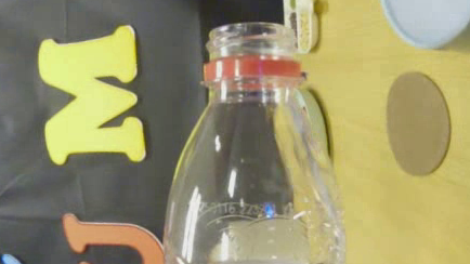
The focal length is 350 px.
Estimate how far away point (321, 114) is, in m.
0.534
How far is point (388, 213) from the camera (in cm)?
34.1
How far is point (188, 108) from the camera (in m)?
0.811
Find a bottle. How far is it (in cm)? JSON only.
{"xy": [253, 218], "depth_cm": 9.5}
